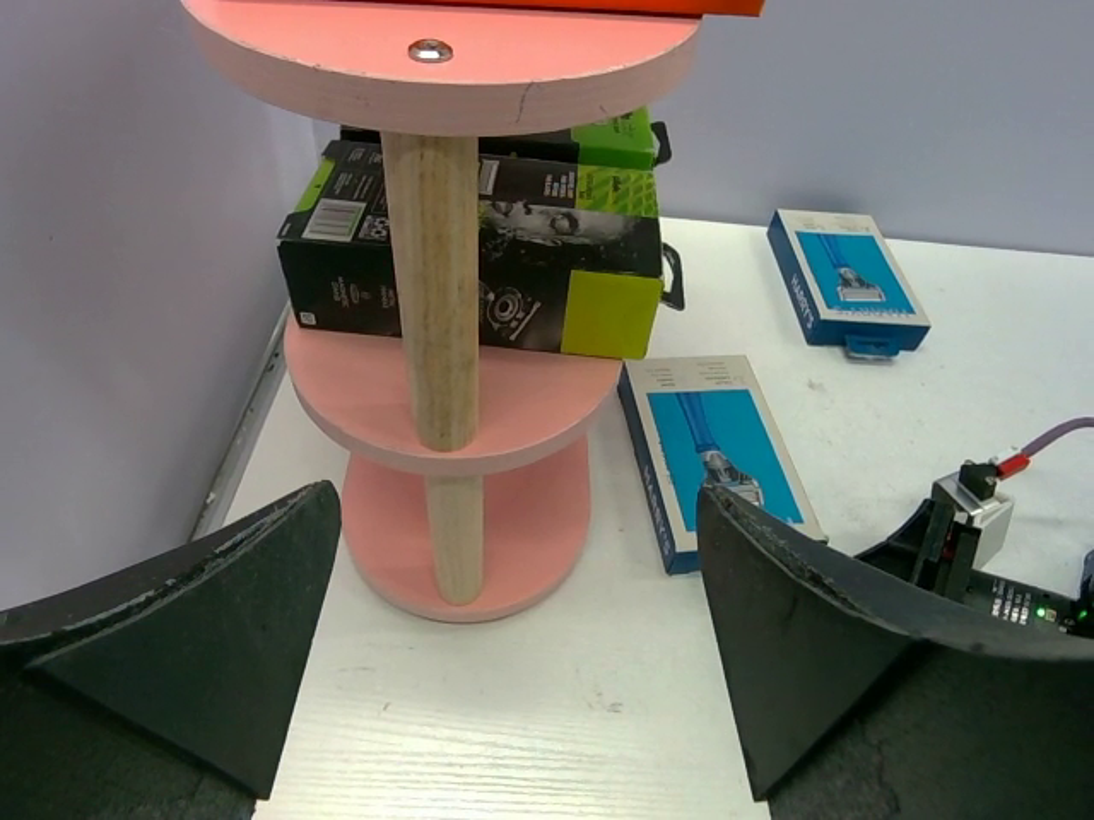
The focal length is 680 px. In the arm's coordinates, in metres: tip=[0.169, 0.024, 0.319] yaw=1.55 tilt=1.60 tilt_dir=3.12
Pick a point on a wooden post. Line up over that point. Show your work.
Wooden post: pixel (431, 171)
Going straight down, the gripper lands at: (502, 802)
Gap right in the image ≈ -0.031 m
Gap up in the image ≈ 0.100 m
Image right, in the arm's axes = (cos(yaw), sin(yaw)) = (cos(1.55), sin(1.55)) = (0.021, 1.000)
Image up, in the arm's axes = (-sin(yaw), cos(yaw)) = (-1.000, 0.021)
Move = gap right × image right + gap up × image up = -0.031 × (0.021, 1.000) + 0.100 × (-1.000, 0.021) = (-0.101, -0.029) m
New position = tip + move = (0.169, 0.024) + (-0.101, -0.029) = (0.068, -0.005) m
Length of the move = √((-0.101)² + (-0.029)²) = 0.105 m
Lined up already (within 0.02 m)? 0.105 ≥ 0.02, so no
